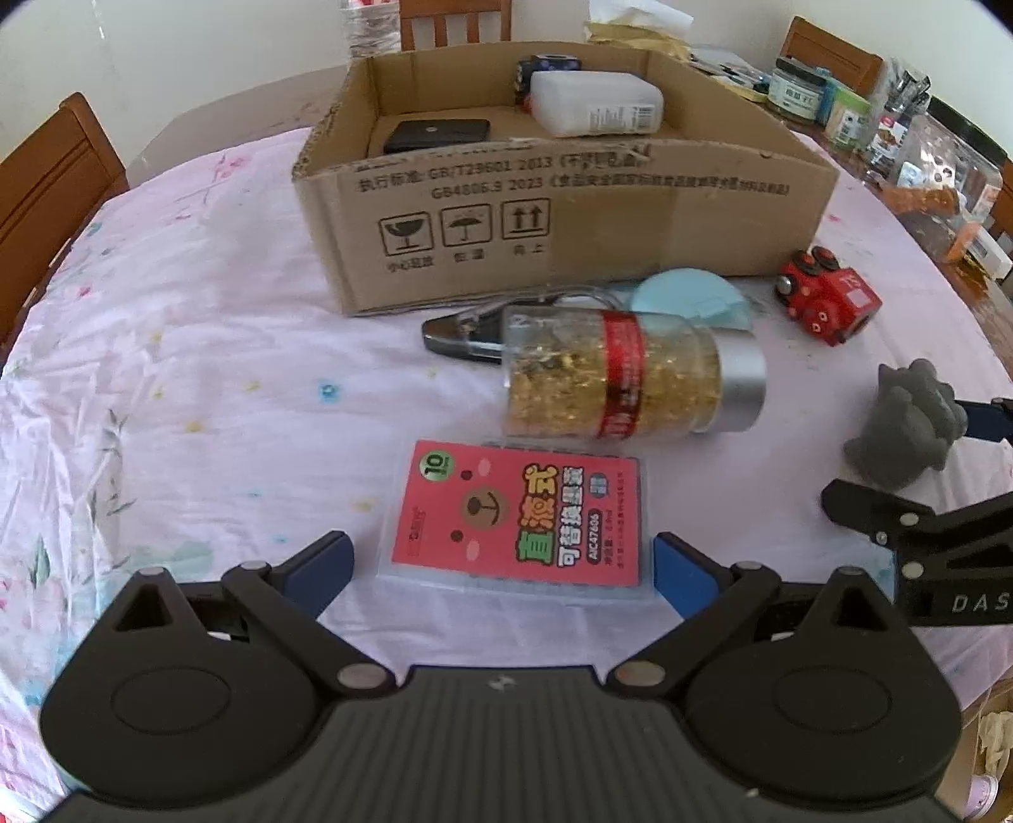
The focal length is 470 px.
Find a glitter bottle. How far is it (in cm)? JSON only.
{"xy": [633, 374], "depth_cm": 13.8}
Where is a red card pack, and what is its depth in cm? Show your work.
Pixel: (516, 516)
Edge pixels: (401, 504), (641, 525)
Span in pixels = sqrt((641 - 401)^2 + (525 - 504)^2) = 241 px
True span ≈ 7.7 cm
Depth = focal length * true span / span in pixels = 470 * 7.7 / 241 = 15.0 cm
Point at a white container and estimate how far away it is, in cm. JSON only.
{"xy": [595, 102], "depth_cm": 25.8}
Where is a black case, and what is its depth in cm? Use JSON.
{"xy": [437, 134], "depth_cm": 26.6}
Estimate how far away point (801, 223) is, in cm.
18.5
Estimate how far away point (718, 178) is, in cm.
16.3
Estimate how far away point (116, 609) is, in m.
0.062
